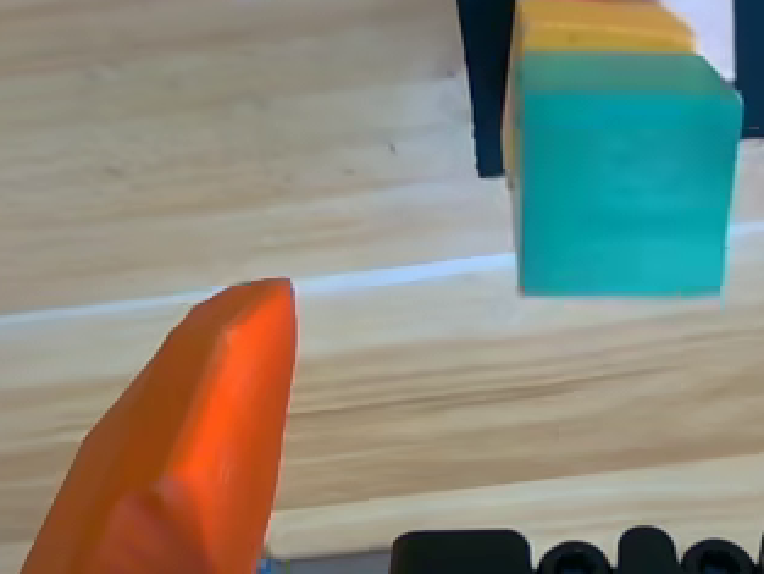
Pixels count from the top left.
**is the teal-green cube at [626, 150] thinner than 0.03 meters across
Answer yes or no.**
no

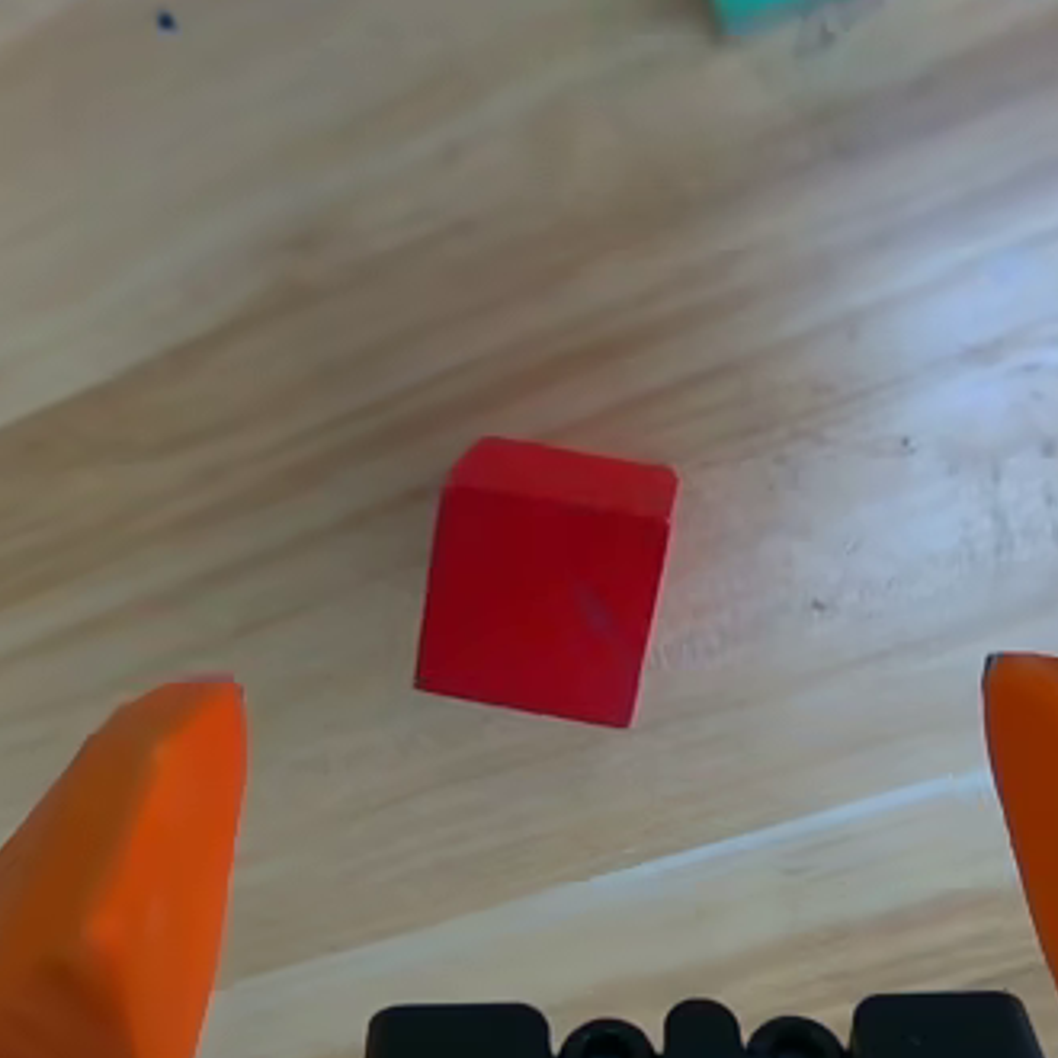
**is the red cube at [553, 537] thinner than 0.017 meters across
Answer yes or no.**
no

